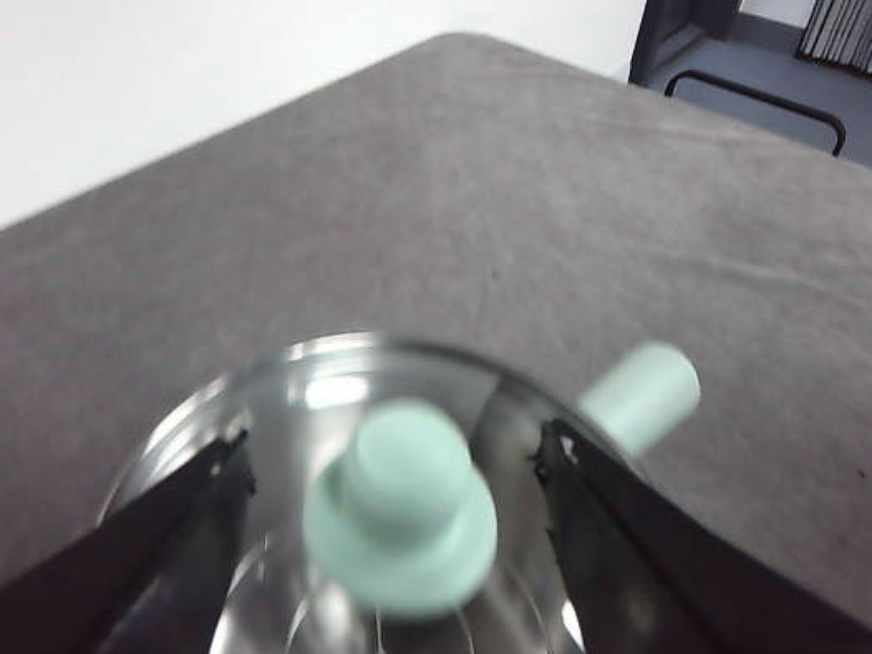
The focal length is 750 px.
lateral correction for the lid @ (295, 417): left
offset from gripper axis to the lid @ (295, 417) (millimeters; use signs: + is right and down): (-35, 63)
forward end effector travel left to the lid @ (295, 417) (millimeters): 111
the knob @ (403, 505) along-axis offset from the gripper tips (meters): 0.037
